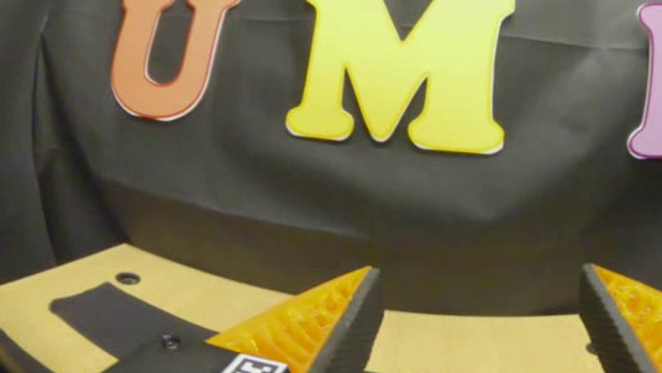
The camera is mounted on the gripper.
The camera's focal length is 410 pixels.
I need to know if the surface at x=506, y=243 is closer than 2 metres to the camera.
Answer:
Yes
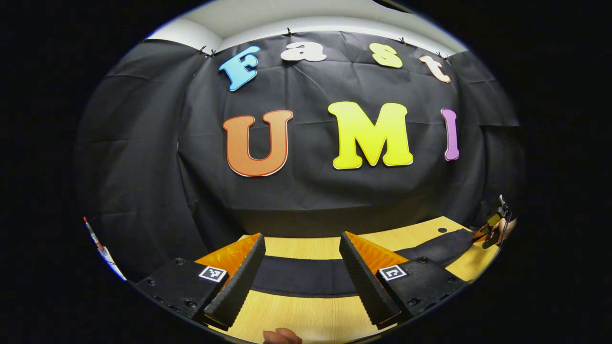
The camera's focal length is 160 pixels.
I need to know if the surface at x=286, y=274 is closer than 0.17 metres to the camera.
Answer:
No
